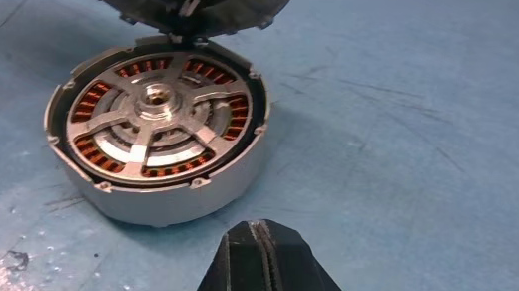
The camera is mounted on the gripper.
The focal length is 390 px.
Please work out how wide the motor housing at (154, 204) is. I need it in centimetres. Digits only.
9.1
Give me the depth of the spoked rotor at (156, 119). I need it in centimetres. Digits only.
16.9
